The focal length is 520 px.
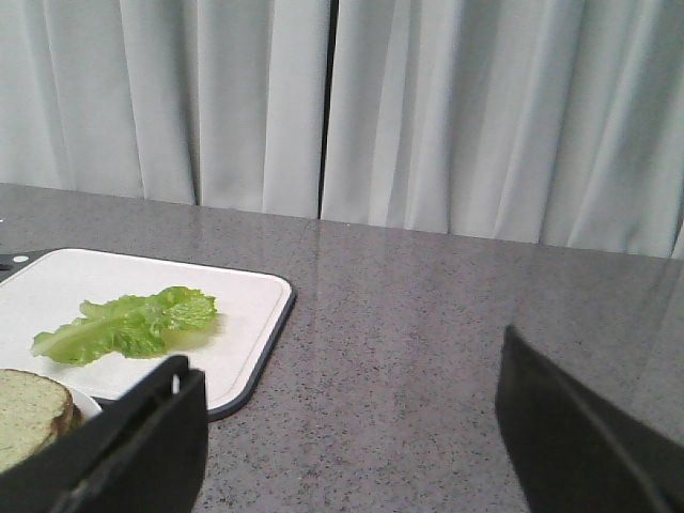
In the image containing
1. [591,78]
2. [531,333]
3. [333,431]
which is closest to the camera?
[333,431]

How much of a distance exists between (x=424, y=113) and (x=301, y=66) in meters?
0.182

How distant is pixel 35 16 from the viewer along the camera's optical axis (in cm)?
74.1

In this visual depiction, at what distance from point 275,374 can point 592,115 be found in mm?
549

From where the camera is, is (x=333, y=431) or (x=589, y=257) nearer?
(x=333, y=431)

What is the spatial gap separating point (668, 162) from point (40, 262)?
813mm

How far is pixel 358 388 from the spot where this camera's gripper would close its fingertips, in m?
0.358

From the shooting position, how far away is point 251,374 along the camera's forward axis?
1.500 feet

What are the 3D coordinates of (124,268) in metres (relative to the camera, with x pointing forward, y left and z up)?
(0.614, 0.249, -0.029)

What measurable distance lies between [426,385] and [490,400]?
0.055 m

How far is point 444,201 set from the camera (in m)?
0.787

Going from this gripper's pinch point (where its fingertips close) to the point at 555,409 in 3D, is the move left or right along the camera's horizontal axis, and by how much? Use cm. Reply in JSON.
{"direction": "right", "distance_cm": 3.3}

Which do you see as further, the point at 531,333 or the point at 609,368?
the point at 531,333

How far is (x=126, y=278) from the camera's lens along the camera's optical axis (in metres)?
0.598

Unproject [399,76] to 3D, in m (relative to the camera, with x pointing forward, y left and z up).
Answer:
(0.728, -0.083, 0.231)

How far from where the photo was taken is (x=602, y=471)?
73 millimetres

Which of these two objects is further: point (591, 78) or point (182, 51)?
point (182, 51)

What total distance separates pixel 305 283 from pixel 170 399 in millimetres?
532

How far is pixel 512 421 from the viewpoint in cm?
10.6

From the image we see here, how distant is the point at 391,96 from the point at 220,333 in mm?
420

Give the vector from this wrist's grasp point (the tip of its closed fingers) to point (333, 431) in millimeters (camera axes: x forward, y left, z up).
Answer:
(297, 7, -115)

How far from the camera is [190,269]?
2.041 feet

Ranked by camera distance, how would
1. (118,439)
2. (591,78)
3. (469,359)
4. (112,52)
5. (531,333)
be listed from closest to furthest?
(118,439) → (469,359) → (531,333) → (591,78) → (112,52)

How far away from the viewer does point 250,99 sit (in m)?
0.775

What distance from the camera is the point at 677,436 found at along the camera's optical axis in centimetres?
44.0

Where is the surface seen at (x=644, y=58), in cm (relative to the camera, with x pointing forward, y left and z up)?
(66.5, -38.4, 23.3)

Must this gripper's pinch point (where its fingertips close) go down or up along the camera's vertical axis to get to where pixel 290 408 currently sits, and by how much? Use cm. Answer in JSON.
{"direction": "down", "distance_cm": 10.3}
